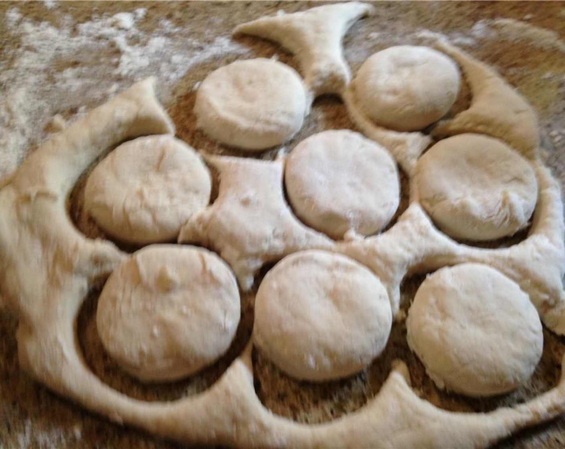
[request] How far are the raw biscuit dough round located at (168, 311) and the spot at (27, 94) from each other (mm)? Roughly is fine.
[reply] about 158 mm
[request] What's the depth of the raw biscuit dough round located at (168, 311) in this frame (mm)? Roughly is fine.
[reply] about 341 mm
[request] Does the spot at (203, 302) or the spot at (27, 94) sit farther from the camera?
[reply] the spot at (27, 94)
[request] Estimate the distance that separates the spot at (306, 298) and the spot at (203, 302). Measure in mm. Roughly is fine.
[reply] about 47 mm
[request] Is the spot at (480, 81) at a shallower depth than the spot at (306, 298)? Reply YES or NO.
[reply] NO
